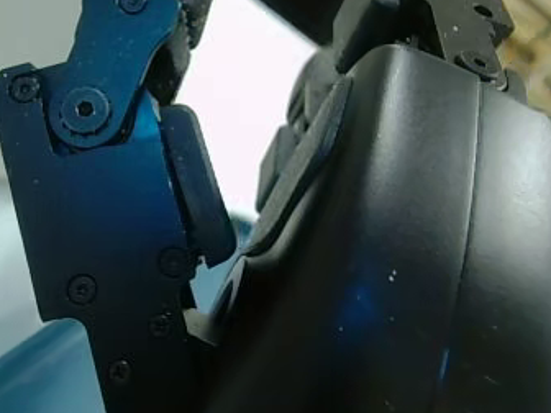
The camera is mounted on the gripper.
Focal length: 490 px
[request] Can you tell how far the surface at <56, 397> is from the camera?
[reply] 17.5 centimetres.
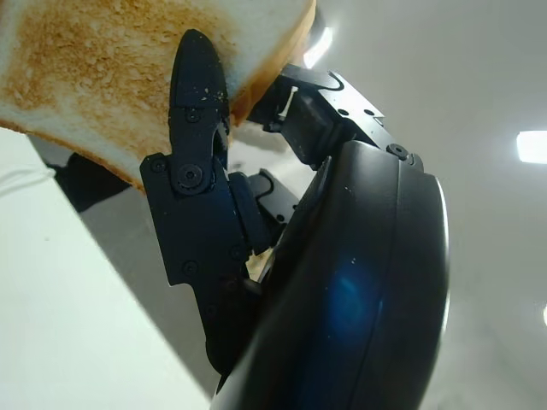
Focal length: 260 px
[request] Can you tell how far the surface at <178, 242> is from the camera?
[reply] 7.3 centimetres.
